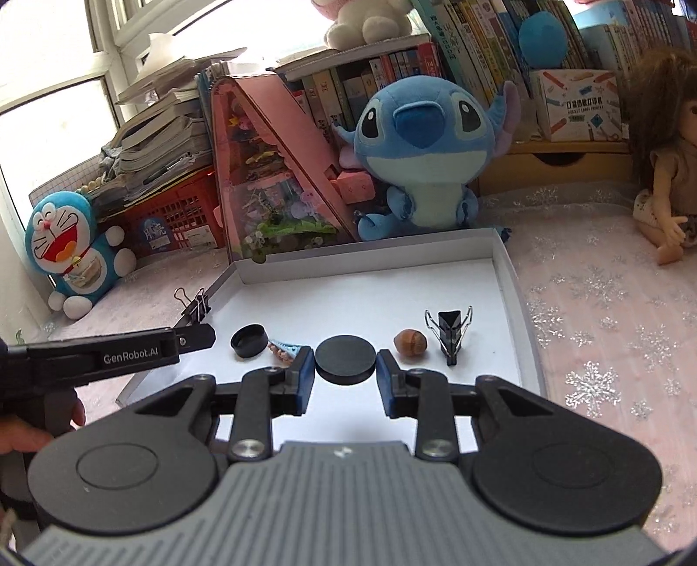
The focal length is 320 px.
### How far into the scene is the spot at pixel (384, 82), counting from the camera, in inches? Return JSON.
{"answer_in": 15.0}

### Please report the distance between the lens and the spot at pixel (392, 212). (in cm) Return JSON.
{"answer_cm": 33.5}

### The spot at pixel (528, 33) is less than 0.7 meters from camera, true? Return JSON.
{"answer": true}

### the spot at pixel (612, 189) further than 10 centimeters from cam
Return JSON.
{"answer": true}

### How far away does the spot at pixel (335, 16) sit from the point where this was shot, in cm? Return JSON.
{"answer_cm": 41.1}

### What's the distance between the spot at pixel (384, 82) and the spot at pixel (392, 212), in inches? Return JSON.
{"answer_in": 7.9}

